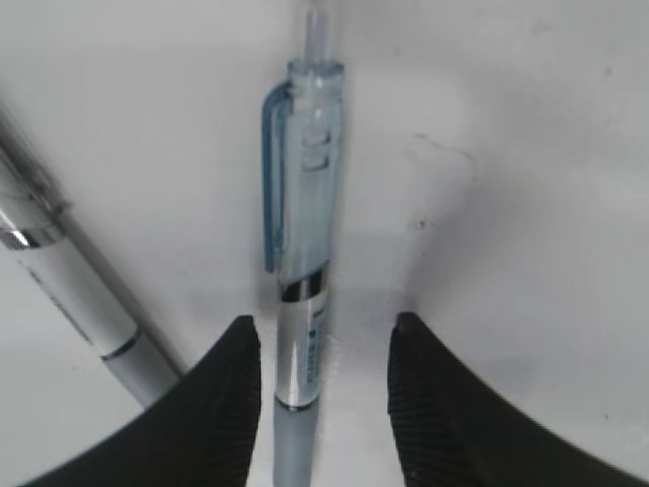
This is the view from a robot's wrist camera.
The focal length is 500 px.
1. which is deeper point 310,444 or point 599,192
point 310,444
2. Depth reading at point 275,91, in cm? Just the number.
9.8
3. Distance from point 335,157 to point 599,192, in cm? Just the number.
5.6
